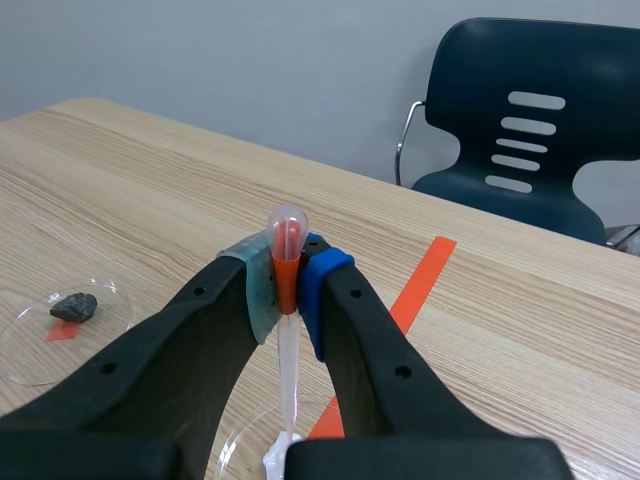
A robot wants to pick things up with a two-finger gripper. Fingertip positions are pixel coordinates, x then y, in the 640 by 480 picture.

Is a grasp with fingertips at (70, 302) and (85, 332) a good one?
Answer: Yes

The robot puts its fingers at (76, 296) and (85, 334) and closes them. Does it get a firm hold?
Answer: Yes

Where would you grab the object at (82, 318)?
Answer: [[41, 336], [113, 292]]

